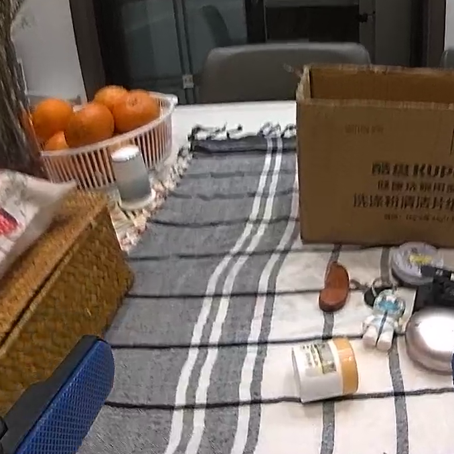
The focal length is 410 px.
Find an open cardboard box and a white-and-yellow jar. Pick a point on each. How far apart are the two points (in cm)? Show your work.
Open cardboard box: at (418, 160), depth ≈ 34.6 cm
White-and-yellow jar: at (324, 369), depth ≈ 25.3 cm
Offset in the image plane ≈ 17.6 cm
Depth offset = 34.6 − 25.3 = 9.3 cm
Distance = √(offset in the image plane² + depth offset²) = √(17.6² + 9.3²) = 19.9 cm
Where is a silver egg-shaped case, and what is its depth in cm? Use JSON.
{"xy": [438, 339], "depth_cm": 27.6}
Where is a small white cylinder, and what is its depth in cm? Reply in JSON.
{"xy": [130, 175], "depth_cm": 48.2}
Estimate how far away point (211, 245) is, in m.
0.43
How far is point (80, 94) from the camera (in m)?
1.68
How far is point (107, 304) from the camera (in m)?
0.33
